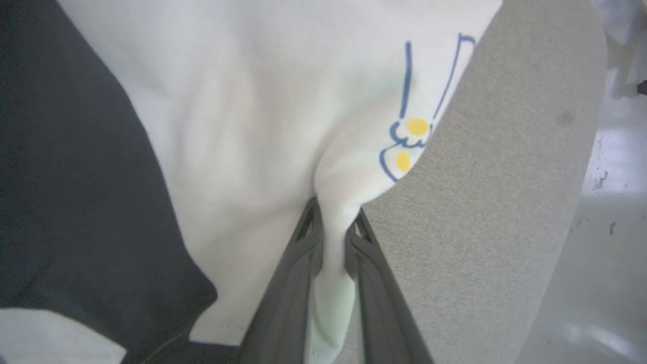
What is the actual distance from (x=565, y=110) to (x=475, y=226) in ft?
0.45

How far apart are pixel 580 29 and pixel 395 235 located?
0.864 ft

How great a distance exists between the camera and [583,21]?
21.5 cm

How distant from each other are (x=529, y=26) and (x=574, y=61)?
0.227 feet

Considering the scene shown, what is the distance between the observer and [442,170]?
0.17m

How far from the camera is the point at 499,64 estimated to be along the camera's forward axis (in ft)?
0.58

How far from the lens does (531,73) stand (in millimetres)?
189

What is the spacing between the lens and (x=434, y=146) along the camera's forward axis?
16.3 cm

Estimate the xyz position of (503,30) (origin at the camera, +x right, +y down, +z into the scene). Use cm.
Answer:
(13.0, -10.9, 17.4)

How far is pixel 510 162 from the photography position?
0.18 metres

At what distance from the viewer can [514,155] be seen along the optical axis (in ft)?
0.61

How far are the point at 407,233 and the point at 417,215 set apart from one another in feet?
0.04

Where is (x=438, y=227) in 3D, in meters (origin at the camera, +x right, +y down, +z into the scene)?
(0.080, 0.032, 0.171)

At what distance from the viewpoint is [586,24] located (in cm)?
21.7

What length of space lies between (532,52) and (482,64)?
0.191 feet

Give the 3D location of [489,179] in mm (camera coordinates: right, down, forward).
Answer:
(122, -1, 180)

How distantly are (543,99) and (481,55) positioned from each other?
7.7 centimetres

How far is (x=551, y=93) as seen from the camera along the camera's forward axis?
0.20m
